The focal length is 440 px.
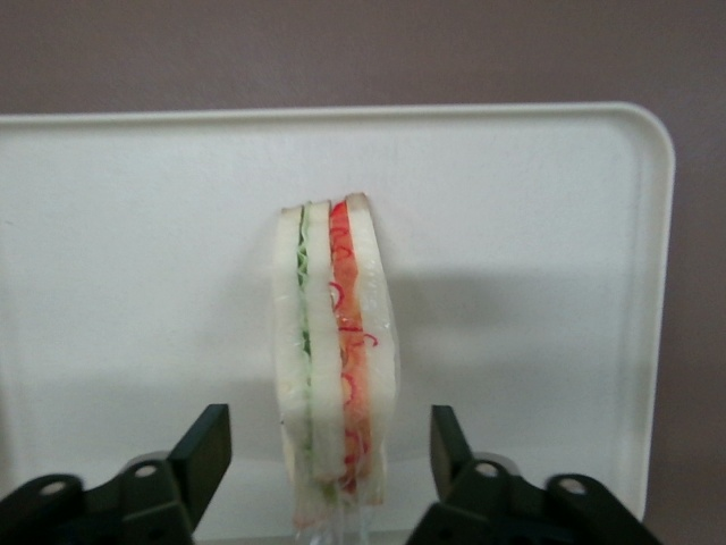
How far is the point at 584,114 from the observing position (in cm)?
23.2

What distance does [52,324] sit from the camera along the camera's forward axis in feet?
0.781

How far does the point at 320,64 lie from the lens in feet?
0.733

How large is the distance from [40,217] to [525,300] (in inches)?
10.40

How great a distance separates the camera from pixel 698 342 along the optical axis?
10.05 inches

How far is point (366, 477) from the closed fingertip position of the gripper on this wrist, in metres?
0.026

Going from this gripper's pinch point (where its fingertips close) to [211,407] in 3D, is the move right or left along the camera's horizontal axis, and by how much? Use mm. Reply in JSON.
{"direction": "left", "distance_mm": 39}

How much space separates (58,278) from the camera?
0.234 metres

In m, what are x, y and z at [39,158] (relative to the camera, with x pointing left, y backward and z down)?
(0.167, -0.224, -0.061)

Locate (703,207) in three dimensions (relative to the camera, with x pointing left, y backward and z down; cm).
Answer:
(-18.7, -24.2, -3.9)

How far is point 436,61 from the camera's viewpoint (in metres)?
0.225

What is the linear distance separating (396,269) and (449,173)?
59mm

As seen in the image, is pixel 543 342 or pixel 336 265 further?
pixel 543 342

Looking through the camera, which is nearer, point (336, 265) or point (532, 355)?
point (336, 265)

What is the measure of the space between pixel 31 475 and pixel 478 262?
281 mm

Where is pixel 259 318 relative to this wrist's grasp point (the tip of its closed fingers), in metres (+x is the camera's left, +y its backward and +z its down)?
(0.047, -0.079, -0.030)

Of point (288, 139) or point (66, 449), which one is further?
point (66, 449)

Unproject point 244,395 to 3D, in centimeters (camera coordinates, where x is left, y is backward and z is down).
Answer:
(6.9, -24.9, 6.7)

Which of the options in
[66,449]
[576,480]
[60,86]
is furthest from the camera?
[66,449]

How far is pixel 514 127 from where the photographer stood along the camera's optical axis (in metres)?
0.231

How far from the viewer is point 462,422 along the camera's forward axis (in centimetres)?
25.7

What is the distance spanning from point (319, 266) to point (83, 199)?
134mm

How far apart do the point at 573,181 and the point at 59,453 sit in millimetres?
325

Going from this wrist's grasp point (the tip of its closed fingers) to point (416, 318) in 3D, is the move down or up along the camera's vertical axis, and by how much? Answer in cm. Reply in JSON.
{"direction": "up", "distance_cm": 3.0}

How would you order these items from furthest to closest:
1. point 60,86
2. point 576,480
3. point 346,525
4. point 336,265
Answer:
1. point 60,86
2. point 336,265
3. point 346,525
4. point 576,480

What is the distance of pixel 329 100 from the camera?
0.226 metres
